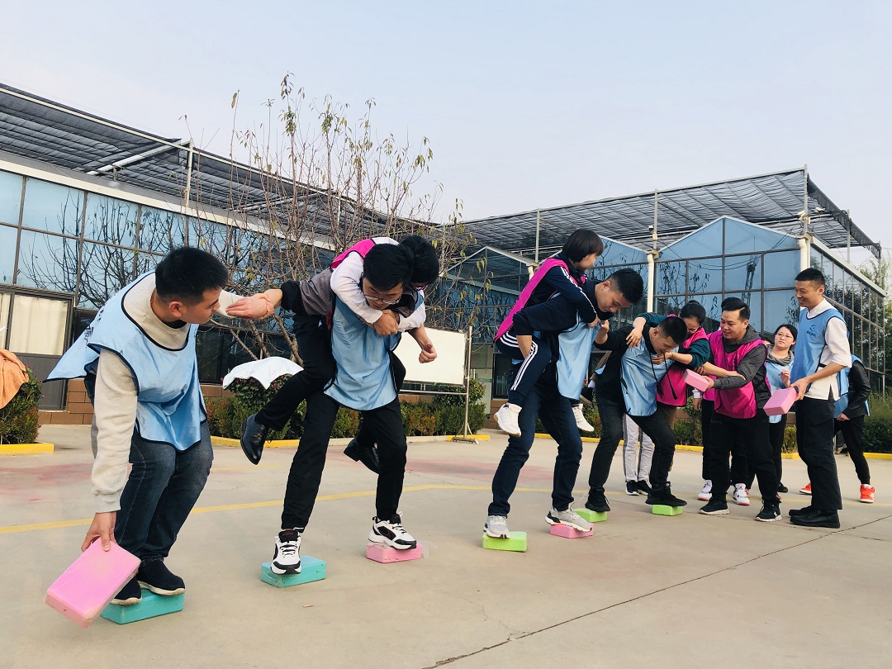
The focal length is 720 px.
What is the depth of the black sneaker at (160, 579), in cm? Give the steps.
Edge pixels: (138, 569), (185, 588)
Real size parallel to the image plane ≈ 17.8 cm
Apparent size = √((185 − 138)² + (588 − 569)²) = 51 px
Depth = focal length × real size / apparent size = 720 × 17.8 / 51 = 251.3 cm
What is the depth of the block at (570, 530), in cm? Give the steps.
Edge pixels: (550, 527), (592, 535)
Real size parallel to the image plane ≈ 25.3 cm
Apparent size = √((592 − 550)² + (535 − 527)²) = 43 px
Depth = focal length × real size / apparent size = 720 × 25.3 / 43 = 423.6 cm
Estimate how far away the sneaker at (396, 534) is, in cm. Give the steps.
Edge pixels: (369, 540), (416, 540)
Real size parallel to the image plane ≈ 21.3 cm
Apparent size = 416 − 369 = 47 px
Depth = focal length × real size / apparent size = 720 × 21.3 / 47 = 326.3 cm
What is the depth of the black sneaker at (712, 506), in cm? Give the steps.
Edge pixels: (699, 510), (729, 510)
Real size parallel to the image plane ≈ 22.5 cm
Apparent size = 729 − 699 = 30 px
Depth = focal length × real size / apparent size = 720 × 22.5 / 30 = 540.0 cm
